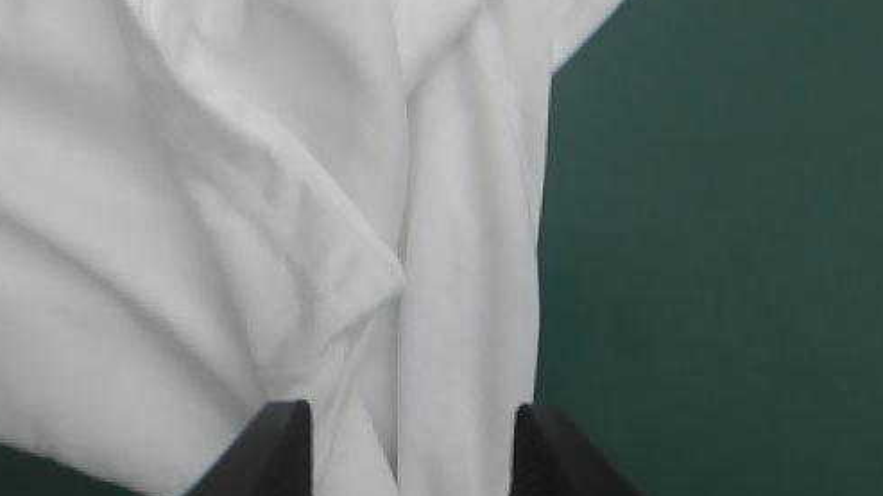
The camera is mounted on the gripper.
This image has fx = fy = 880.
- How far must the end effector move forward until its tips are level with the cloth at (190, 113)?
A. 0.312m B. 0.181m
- B
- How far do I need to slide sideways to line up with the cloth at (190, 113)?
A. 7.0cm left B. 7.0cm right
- A
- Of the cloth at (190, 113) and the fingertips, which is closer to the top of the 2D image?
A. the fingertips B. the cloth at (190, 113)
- B
